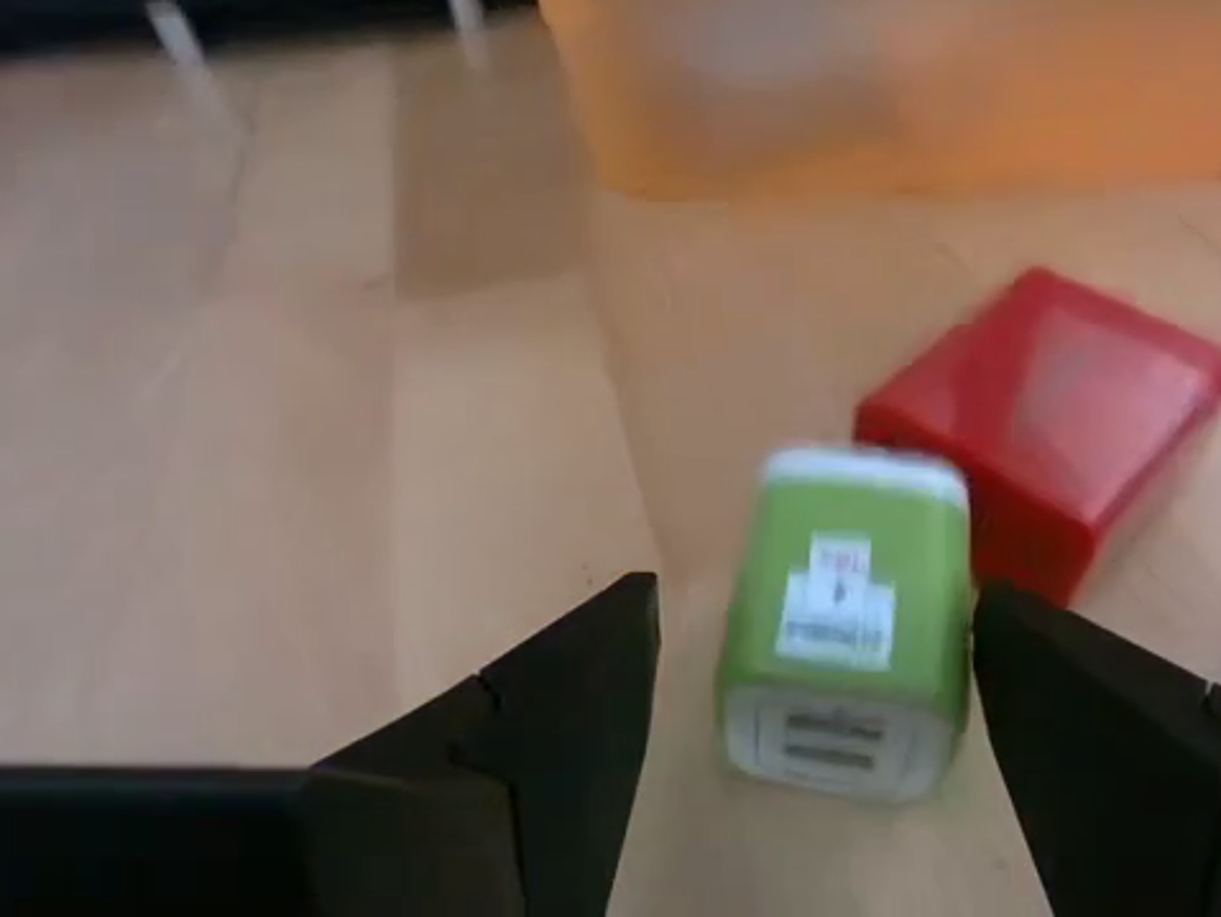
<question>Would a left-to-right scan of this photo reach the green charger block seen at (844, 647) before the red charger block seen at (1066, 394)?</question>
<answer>Yes.</answer>
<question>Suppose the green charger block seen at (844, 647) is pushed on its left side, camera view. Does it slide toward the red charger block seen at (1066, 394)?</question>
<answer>Yes.</answer>
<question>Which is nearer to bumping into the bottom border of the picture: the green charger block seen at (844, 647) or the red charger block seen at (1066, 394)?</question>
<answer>The green charger block.</answer>
